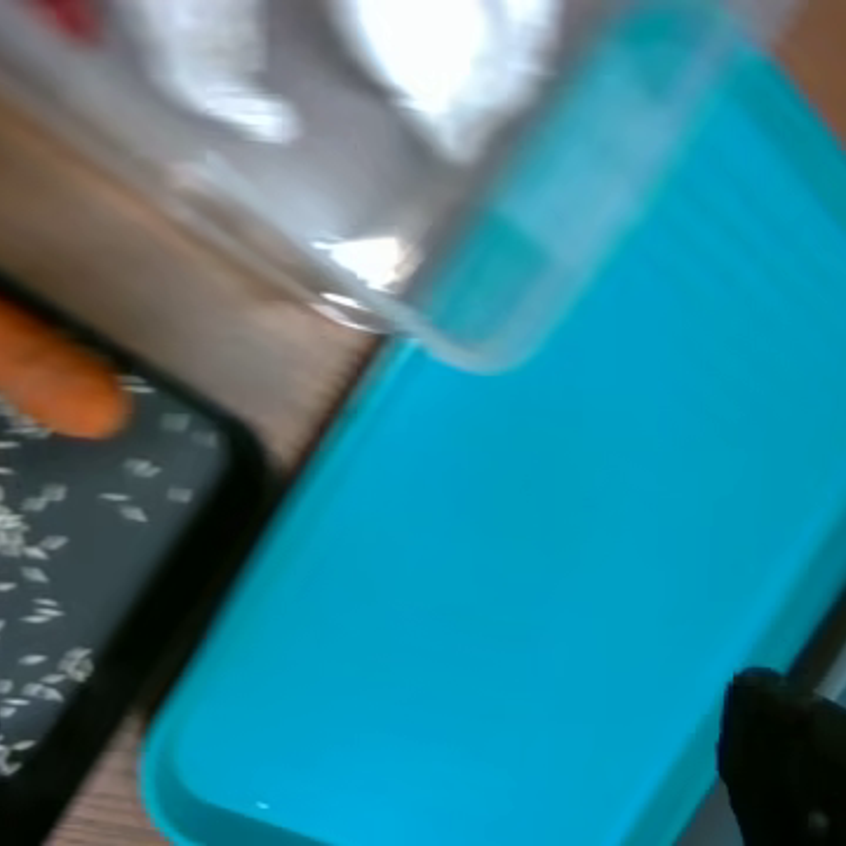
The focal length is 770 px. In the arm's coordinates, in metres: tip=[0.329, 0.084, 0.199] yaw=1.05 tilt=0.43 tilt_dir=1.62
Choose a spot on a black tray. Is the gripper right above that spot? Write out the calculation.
Black tray: pixel (156, 548)
Going straight down, the gripper lands at: (158, 398)
Offset right in the picture ≈ -0.003 m
Offset up in the picture ≈ -0.058 m
Picture right, in the arm's axes = (cos(yaw), sin(yaw)) = (cos(1.05), sin(1.05)) = (0.498, 0.867)
Picture up, in the arm's axes = (-sin(yaw), cos(yaw)) = (-0.867, 0.498)
Move = offset right × picture right + offset up × picture up = -0.003 × (0.498, 0.867) + (-0.058) × (-0.867, 0.498) = (0.049, -0.031) m
Goal = tip + move = (0.329, 0.084) + (0.049, -0.031) = (0.378, 0.053) m
Distance to move = √(0.049² + (-0.031)²) = 0.058 m
Lined up (within 0.02 m)? 0.058 ≥ 0.02, so no
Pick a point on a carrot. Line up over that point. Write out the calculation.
Carrot: pixel (45, 374)
Going straight down, the gripper lands at: (158, 398)
Offset right in the picture ≈ -0.037 m
Offset up in the picture ≈ 0.014 m
Picture right, in the arm's axes = (cos(yaw), sin(yaw)) = (cos(1.05), sin(1.05)) = (0.498, 0.867)
Picture up, in the arm's axes = (-sin(yaw), cos(yaw)) = (-0.867, 0.498)
Move = offset right × picture right + offset up × picture up = -0.037 × (0.498, 0.867) + 0.014 × (-0.867, 0.498) = (-0.031, -0.025) m
Goal = tip + move = (0.329, 0.084) + (-0.031, -0.025) = (0.298, 0.059) m
Distance to move = √((-0.031)² + (-0.025)²) = 0.040 m
Lined up before the move (within 0.02 m)? 0.040 ≥ 0.02, so no
